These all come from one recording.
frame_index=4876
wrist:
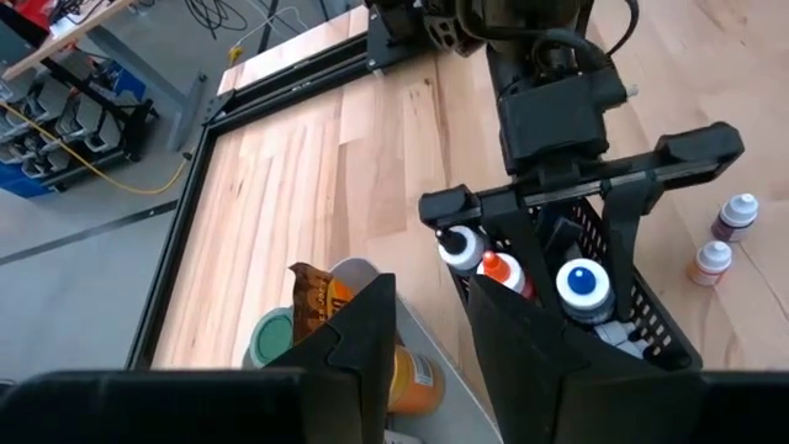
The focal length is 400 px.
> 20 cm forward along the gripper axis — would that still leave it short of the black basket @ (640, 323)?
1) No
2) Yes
1
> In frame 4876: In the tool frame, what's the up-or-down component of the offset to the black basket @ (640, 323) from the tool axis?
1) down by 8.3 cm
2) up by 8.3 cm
1
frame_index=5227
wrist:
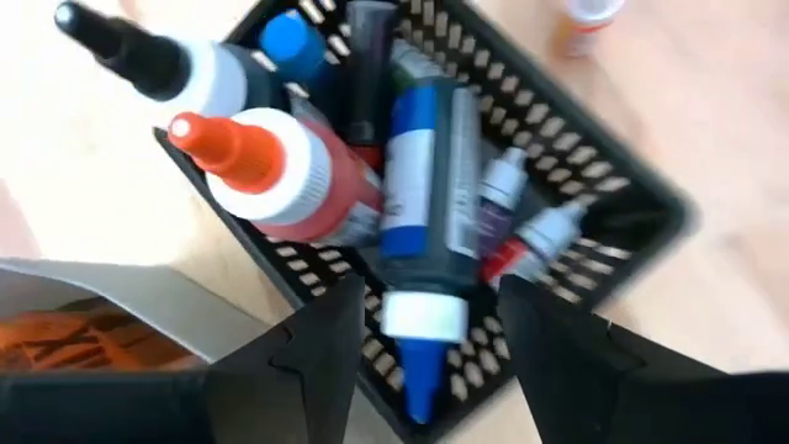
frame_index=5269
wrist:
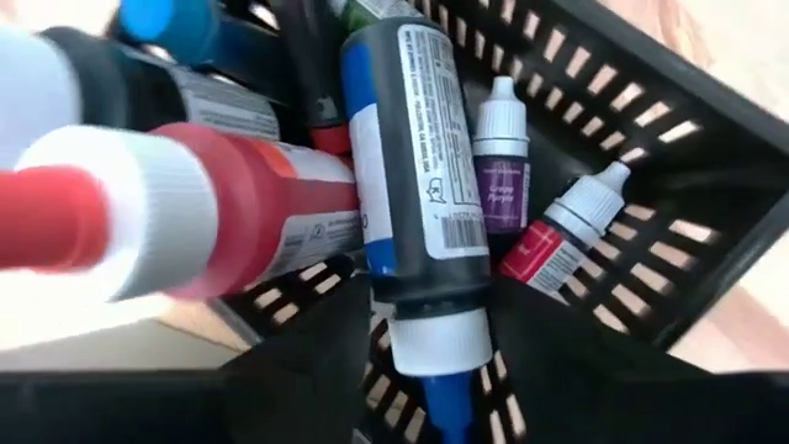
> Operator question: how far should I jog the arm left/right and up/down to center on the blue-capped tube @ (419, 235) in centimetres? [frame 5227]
left by 0.3 cm, up by 0.9 cm
